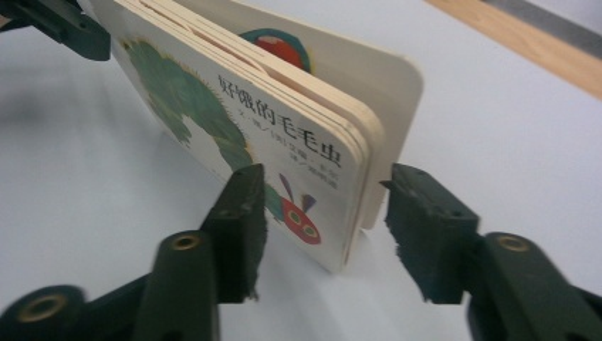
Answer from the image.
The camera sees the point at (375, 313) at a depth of 17 centimetres.
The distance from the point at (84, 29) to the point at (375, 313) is 21 centimetres.
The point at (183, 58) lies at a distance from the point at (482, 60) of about 30 centimetres.
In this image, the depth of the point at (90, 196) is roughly 22 centimetres.
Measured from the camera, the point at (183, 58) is 10 centimetres away.
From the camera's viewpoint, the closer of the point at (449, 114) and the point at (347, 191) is the point at (347, 191).
